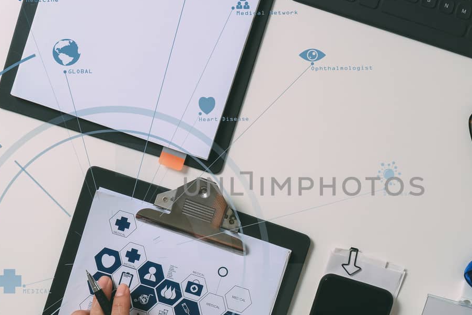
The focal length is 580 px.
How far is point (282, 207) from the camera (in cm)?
57.5
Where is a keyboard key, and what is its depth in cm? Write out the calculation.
Position in the image: (423, 17)
Endpoints: (381, 3), (465, 30)
Size in pixels = √((465 - 381)² + (30 - 3)²) = 88 px
True size ≈ 8.6 cm
Depth = focal length · true size / size in pixels = 580 · 8.6 / 88 = 56.7 cm
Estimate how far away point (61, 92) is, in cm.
56.1
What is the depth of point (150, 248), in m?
0.569
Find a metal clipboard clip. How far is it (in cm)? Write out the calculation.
Position in the image: (197, 214)
Endpoints: (154, 199), (240, 228)
Size in pixels = √((240 - 154)² + (228 - 199)²) = 91 px
True size ≈ 8.9 cm
Depth = focal length · true size / size in pixels = 580 · 8.9 / 91 = 56.7 cm
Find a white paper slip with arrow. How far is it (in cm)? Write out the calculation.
Position in the image: (366, 269)
Endpoints: (329, 257), (402, 281)
Size in pixels = √((402 - 329)² + (281 - 257)²) = 77 px
True size ≈ 7.7 cm
Depth = focal length · true size / size in pixels = 580 · 7.7 / 77 = 58.0 cm
